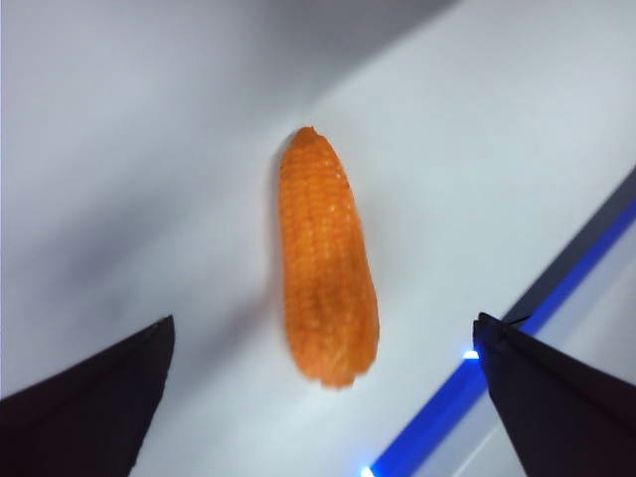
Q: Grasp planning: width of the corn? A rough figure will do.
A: 4 centimetres.
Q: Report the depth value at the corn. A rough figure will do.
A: 21 centimetres.
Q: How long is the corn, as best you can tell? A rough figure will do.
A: 13 centimetres.
